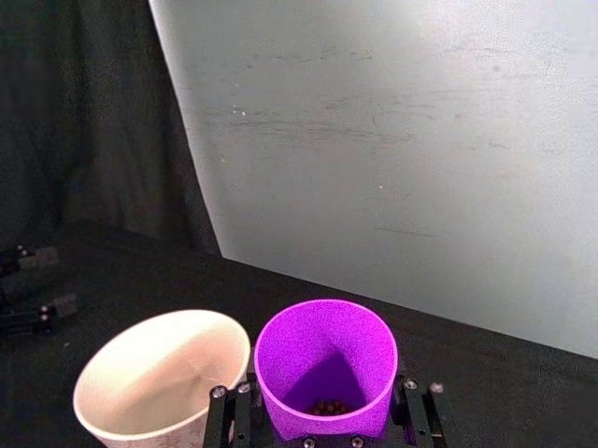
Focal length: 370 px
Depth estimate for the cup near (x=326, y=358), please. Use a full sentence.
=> The cup near (x=326, y=358) has a depth from the camera of 16.2 centimeters.
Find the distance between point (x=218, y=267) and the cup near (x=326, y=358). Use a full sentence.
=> Going straight from point (x=218, y=267) to the cup near (x=326, y=358) covers 43.4 centimeters.
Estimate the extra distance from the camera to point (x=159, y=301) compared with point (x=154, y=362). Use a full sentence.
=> The additional distance from the camera to point (x=159, y=301), beyond point (x=154, y=362), is 16.4 centimeters.
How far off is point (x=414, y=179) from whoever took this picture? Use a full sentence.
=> Point (x=414, y=179) has a depth from the camera of 68.6 centimeters.
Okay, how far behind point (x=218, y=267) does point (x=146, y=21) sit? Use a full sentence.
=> The depth gap between point (x=218, y=267) and the farther point (x=146, y=21) is 18.6 centimeters.
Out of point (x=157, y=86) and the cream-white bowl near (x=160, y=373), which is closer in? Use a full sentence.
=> Between the cream-white bowl near (x=160, y=373) and point (x=157, y=86), the nearer to the camera turns out to be the cream-white bowl near (x=160, y=373).
